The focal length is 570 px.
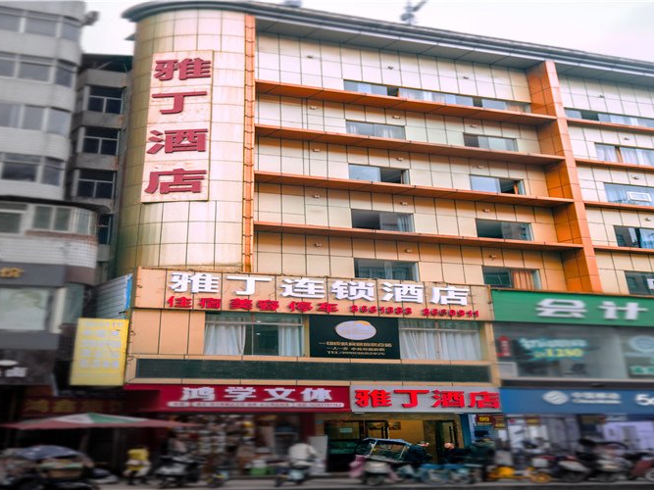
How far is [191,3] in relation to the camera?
32.6 meters

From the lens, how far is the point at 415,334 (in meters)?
29.1

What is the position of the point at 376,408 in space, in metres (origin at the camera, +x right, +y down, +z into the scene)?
(2.29, 7.62, 26.58)

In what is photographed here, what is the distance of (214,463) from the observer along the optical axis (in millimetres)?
22828

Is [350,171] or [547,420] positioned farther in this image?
[350,171]

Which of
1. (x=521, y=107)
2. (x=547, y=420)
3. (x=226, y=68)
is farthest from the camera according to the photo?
(x=521, y=107)

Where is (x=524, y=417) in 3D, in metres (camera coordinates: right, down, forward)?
(9.33, 8.19, 26.82)

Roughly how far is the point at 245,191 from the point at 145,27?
39.7 feet

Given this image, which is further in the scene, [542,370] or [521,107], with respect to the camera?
[521,107]

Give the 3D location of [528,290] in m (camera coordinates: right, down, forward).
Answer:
(10.68, 2.42, 30.09)

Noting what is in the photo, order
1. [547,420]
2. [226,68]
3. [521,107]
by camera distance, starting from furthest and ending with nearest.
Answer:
[521,107], [226,68], [547,420]

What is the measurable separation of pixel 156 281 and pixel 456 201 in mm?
17906

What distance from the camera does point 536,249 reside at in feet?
112

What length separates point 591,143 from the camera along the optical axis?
37625 millimetres

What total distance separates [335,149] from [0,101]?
16893mm

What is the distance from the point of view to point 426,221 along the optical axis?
32.8 meters

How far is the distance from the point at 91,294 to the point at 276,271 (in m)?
9.34

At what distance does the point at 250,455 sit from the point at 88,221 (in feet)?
41.6

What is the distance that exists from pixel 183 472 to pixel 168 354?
22.3 ft

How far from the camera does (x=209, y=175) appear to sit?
95.9 ft

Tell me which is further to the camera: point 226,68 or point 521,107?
point 521,107

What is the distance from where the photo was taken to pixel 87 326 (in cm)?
2449

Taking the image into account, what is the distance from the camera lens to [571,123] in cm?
3753
